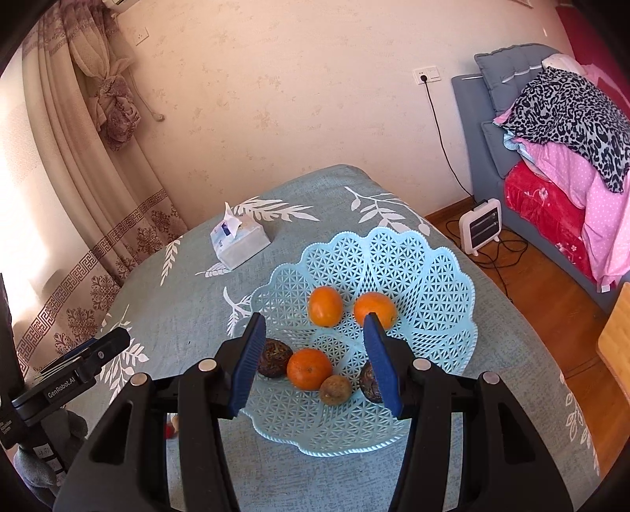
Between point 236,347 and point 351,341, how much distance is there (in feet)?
0.508

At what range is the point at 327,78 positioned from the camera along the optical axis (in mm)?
924

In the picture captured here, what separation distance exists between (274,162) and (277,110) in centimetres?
26.0

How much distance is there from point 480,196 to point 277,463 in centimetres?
165.2

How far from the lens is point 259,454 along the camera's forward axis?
0.161 m

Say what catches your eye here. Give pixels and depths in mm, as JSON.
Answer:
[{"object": "light blue lattice basket", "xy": [433, 275], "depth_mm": 197}]

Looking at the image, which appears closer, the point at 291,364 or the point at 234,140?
the point at 291,364

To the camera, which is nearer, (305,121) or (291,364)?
(291,364)

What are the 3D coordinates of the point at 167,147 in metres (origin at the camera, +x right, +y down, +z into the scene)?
(-0.729, -0.559, 0.975)

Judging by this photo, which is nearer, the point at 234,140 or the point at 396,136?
the point at 234,140

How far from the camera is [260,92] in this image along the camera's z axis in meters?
0.925

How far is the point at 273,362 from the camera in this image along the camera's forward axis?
7.88 inches

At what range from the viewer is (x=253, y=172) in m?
1.128

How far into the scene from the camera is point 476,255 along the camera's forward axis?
3.533 feet

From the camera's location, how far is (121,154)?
822 mm

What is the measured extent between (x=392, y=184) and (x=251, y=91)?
88.9 centimetres

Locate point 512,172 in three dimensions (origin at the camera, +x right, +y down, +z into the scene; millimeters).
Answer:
(1066, -458, 898)

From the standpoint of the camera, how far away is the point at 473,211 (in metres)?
0.987
